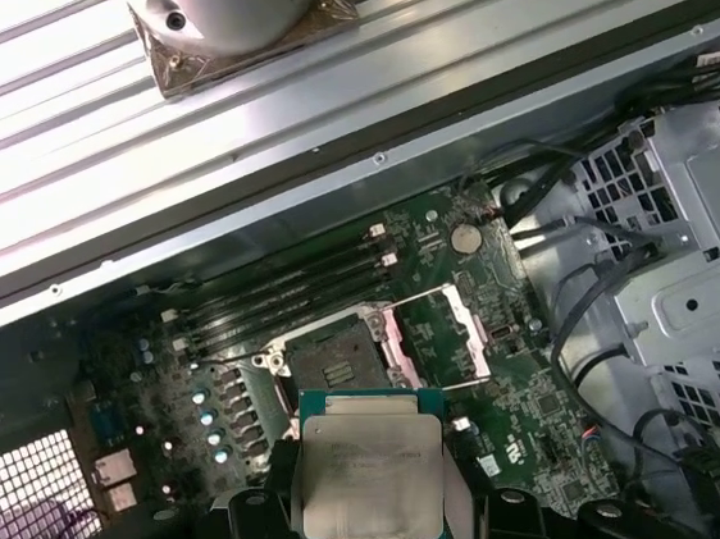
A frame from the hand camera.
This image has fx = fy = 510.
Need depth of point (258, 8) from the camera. It's roughly 33.3 cm from the lens.
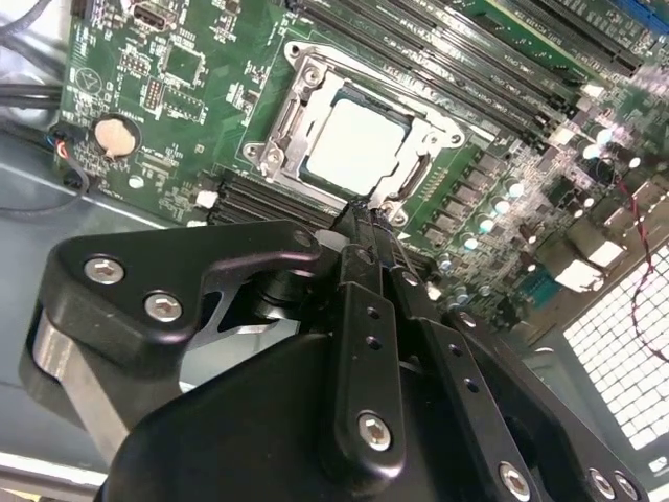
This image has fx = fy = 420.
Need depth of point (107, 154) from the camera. It's roughly 21.7 cm from the lens.
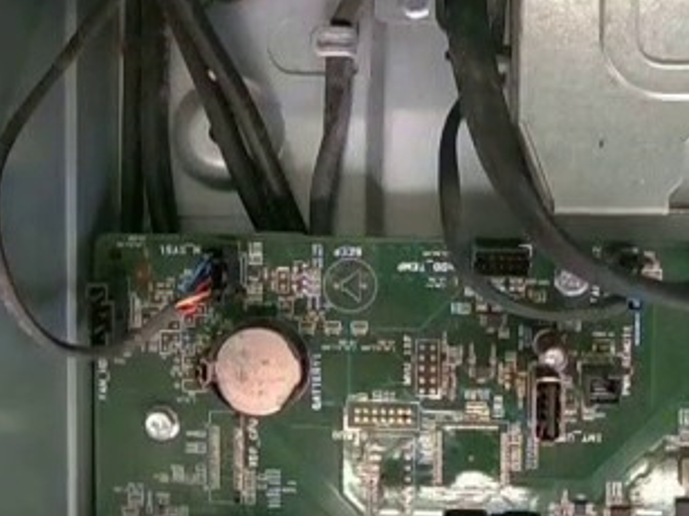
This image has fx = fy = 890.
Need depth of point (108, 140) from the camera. It's roughly 21.9 cm from the lens.
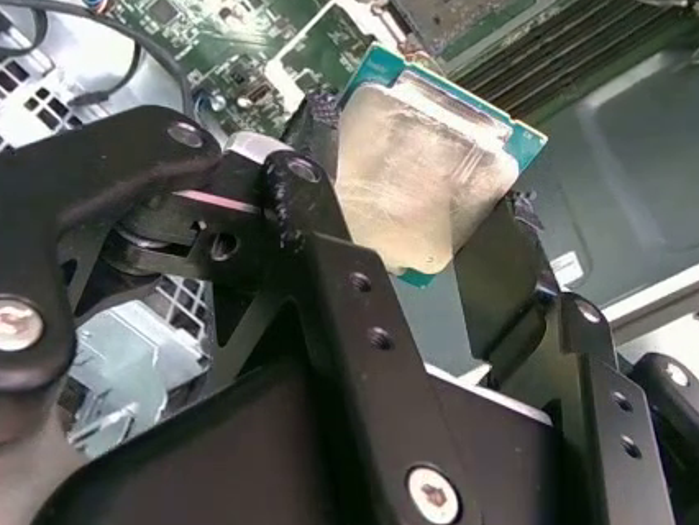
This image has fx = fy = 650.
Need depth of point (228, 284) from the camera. It's roughly 11.1 cm from the lens.
